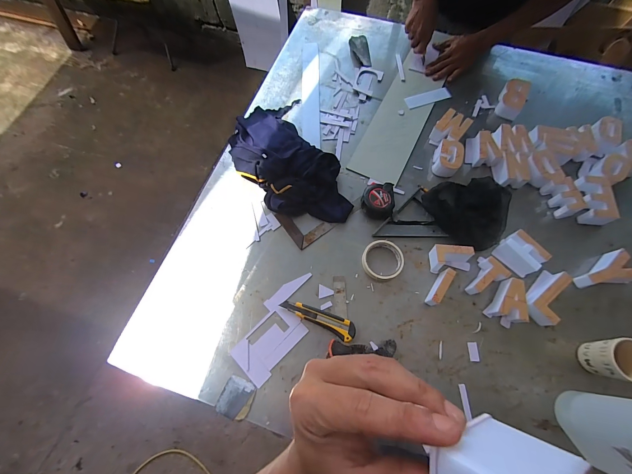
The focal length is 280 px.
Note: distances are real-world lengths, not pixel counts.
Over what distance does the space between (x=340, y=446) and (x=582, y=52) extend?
7.050 feet

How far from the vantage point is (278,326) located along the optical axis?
0.606 m

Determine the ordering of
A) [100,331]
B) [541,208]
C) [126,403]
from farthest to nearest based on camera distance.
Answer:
1. [100,331]
2. [126,403]
3. [541,208]

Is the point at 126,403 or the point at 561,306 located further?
the point at 126,403

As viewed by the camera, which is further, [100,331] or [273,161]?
[100,331]

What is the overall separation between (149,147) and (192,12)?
1030mm

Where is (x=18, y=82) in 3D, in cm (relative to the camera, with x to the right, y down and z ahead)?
(-202.0, -104.9, 191.4)

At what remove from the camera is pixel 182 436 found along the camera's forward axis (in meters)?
1.233

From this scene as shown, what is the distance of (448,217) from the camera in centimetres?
67.4

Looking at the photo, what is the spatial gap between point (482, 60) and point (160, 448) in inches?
75.54

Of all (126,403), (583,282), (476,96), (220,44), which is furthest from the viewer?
(220,44)

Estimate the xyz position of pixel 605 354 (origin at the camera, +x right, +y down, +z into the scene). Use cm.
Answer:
(53.2, 21.7, 51.8)

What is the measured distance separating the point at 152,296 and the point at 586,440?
878mm

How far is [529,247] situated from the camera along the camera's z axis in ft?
2.026

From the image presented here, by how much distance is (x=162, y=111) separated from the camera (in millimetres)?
1810

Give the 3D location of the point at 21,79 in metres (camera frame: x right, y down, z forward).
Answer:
(-2.013, -1.076, 1.922)

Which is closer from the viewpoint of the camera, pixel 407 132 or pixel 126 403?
pixel 407 132

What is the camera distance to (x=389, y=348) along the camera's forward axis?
57.2 centimetres

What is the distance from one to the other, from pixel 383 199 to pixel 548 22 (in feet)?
5.009

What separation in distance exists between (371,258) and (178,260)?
457 mm

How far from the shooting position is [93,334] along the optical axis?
4.641 ft

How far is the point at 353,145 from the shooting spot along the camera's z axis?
777 millimetres

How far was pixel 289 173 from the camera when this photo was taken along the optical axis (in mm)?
667
